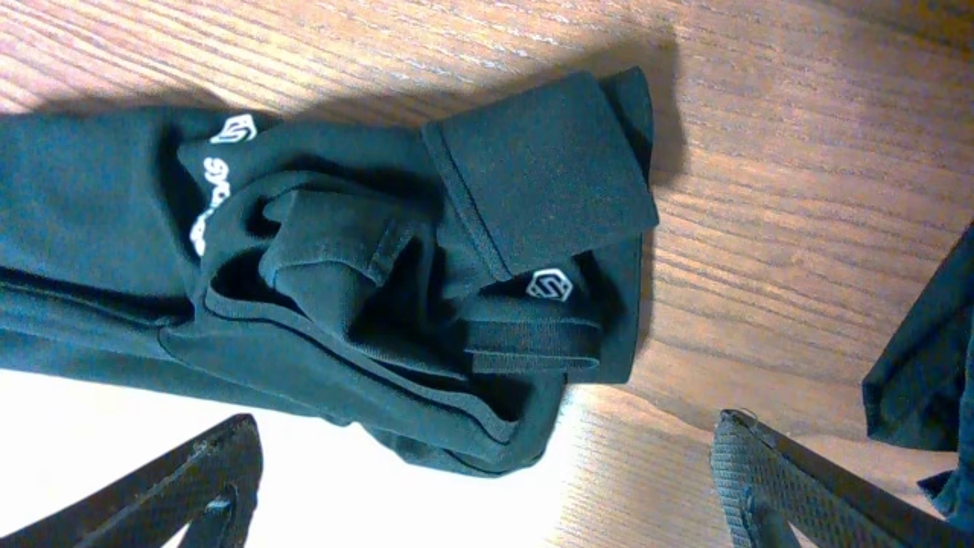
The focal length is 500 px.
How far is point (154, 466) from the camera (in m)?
0.070
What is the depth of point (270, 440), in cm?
29.8
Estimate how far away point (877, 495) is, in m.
0.062
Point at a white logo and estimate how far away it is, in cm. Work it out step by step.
Position in the image: (550, 286)
Endpoints: (531, 281), (573, 286)
Apparent span = √((573 − 531)² + (286 − 281)²) = 42 px
True span ≈ 1.8 cm
Depth = focal length × true span / apparent span = 500 × 1.8 / 42 = 21.4 cm
